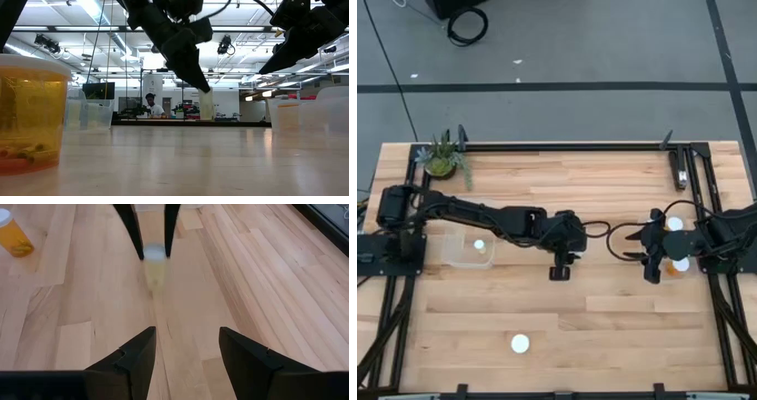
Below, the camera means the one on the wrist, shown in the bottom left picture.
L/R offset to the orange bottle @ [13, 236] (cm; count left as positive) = 28.2
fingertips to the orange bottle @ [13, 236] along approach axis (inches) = 8.7
